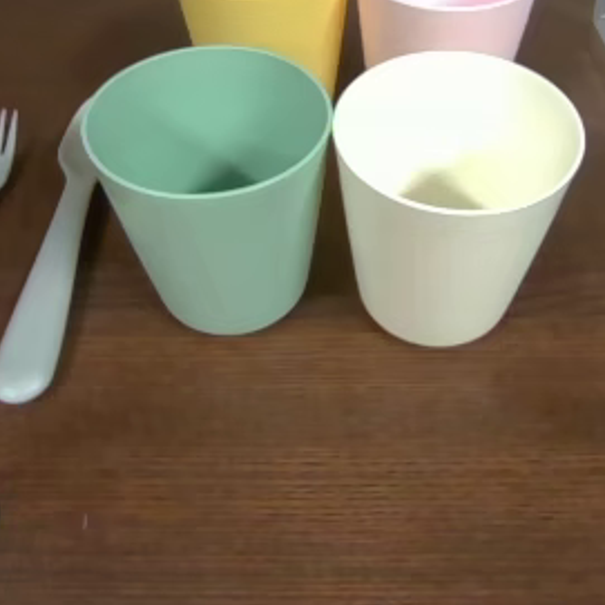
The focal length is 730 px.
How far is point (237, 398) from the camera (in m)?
0.254
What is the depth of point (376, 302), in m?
0.259
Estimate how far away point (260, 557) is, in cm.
21.7
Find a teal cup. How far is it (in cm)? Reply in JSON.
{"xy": [208, 119], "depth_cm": 27.0}
